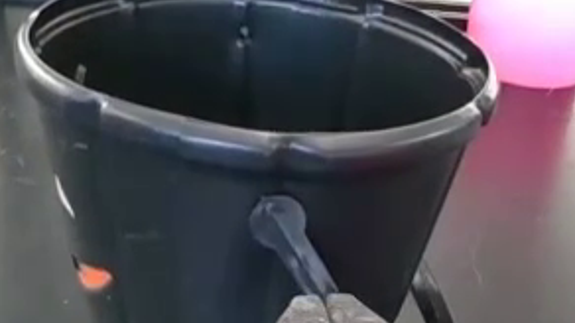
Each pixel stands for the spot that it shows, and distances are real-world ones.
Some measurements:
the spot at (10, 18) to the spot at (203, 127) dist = 22 inches
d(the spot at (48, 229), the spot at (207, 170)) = 8 inches
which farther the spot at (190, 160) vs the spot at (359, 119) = the spot at (359, 119)
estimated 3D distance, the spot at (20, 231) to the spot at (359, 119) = 8 inches
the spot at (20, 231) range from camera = 14 inches
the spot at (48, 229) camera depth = 14 inches
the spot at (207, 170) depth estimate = 7 inches
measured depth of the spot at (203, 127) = 7 inches
